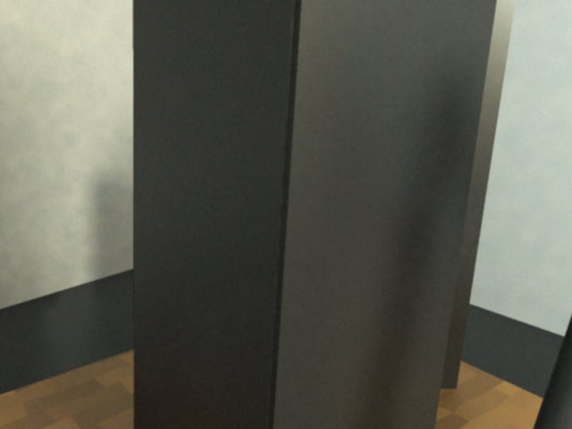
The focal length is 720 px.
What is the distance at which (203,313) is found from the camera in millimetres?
861

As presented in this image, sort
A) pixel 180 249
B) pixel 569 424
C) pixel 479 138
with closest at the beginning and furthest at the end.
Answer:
1. pixel 569 424
2. pixel 180 249
3. pixel 479 138

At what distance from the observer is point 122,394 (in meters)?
1.212

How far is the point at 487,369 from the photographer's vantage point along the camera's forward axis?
2.803 meters

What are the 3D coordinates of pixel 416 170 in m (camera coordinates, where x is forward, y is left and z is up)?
(0.814, -0.147, 0.050)

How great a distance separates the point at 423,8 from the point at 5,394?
2.991 ft

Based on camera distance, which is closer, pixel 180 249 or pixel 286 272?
pixel 286 272

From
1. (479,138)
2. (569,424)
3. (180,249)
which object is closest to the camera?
(569,424)

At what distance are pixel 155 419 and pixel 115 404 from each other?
19.9 centimetres

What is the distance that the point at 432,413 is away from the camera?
0.973m

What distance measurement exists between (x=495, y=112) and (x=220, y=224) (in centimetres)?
56.3

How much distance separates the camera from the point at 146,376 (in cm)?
101.5

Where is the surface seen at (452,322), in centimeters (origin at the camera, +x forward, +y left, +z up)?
(125.9, -29.0, -18.7)

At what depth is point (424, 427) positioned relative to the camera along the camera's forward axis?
970mm

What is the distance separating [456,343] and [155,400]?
55.5 cm

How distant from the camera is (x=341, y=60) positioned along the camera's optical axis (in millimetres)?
698

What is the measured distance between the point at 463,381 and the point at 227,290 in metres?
0.691

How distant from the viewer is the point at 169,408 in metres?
0.970

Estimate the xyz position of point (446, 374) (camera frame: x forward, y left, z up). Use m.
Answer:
(1.290, -0.286, -0.285)

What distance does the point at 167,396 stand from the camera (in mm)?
969

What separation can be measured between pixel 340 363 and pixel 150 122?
1.233 feet

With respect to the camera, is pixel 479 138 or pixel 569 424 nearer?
pixel 569 424
